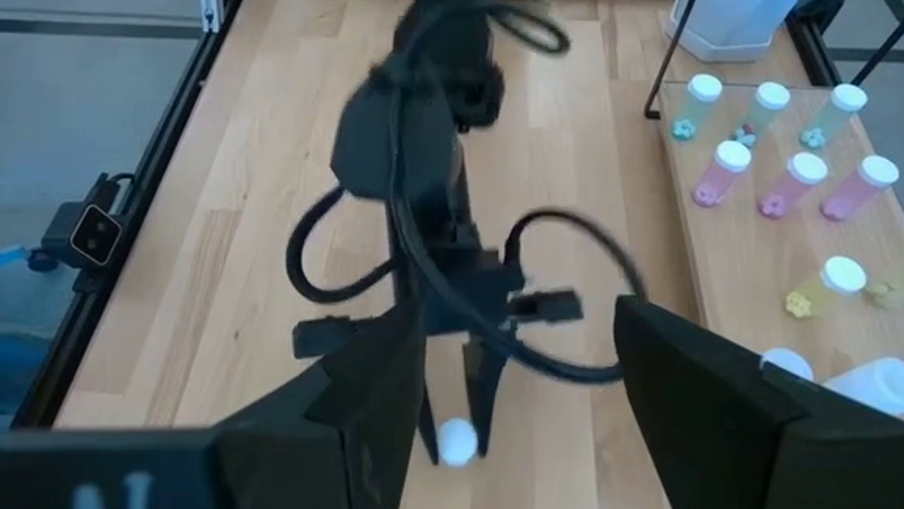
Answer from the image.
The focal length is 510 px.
Question: What distance is the table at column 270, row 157 from the camera at? Roughly is fine. Tell me briefly.
Answer: Looks like 54cm.

Question: i wonder if the white-capped bottle is wider than 6cm
Answer: Nope.

Question: Compute the depth of the white-capped bottle in camera coordinates. Roughly is fine. Tell me briefly.
Answer: Around 33cm.

